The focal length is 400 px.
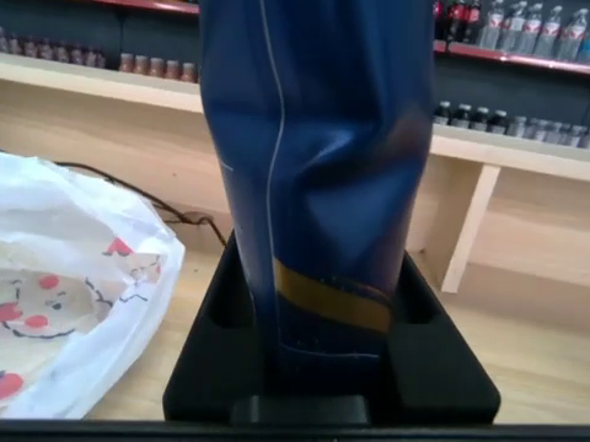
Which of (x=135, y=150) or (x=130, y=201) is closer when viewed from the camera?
(x=130, y=201)

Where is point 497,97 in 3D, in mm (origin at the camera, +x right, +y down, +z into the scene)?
(809, -496, 1627)

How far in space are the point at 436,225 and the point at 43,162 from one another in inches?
16.94

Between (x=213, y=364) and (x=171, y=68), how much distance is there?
5.815ft

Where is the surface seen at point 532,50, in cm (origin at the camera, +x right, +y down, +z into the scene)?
(92.1, -66.1, 157.5)

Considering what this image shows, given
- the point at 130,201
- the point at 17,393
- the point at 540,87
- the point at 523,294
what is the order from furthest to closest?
1. the point at 540,87
2. the point at 523,294
3. the point at 130,201
4. the point at 17,393

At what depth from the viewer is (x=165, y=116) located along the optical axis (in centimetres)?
53.5

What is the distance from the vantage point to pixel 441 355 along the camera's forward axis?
2.86 inches

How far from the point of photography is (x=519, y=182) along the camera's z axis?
1.613 ft

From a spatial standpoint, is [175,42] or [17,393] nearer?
[17,393]

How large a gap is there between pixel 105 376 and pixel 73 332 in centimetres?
10.8

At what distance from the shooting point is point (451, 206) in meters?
0.47

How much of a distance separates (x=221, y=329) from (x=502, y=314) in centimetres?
44.2

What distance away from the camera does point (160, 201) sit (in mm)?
579

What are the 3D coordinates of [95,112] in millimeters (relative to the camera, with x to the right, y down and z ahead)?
(-280, -152, 546)

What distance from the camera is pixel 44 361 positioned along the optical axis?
0.28 meters

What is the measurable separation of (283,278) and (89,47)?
6.503 feet

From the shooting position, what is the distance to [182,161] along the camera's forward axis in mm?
561

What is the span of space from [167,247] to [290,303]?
0.28m

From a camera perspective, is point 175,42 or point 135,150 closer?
point 135,150

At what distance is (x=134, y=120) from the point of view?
0.54 m

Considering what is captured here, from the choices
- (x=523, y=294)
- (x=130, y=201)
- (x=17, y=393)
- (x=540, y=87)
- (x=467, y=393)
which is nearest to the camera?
(x=467, y=393)

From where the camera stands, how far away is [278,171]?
0.05 m
